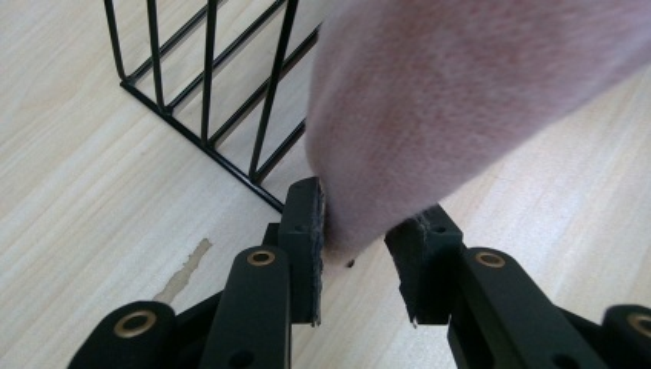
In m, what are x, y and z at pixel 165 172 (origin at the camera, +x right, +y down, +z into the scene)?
(-0.086, -0.006, 0.177)

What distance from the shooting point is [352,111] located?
3.26 inches

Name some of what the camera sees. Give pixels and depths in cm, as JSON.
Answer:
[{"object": "soft pink knit beanie", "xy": [461, 108], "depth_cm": 6.3}]

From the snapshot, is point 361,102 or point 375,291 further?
point 375,291

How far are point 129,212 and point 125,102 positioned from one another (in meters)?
0.07

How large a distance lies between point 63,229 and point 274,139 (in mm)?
116

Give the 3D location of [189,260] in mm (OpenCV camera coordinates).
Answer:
(-68, 38, 166)

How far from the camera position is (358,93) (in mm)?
79

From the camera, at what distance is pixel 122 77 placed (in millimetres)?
184

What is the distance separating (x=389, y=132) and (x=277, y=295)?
44mm

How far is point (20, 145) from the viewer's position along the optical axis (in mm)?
180

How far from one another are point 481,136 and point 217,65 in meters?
0.17

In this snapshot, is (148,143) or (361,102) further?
(148,143)

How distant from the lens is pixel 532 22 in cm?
4.8

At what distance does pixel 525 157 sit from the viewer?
0.604ft

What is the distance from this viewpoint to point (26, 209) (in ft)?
0.56

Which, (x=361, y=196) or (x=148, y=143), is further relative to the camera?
(x=148, y=143)

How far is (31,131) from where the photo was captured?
0.18m
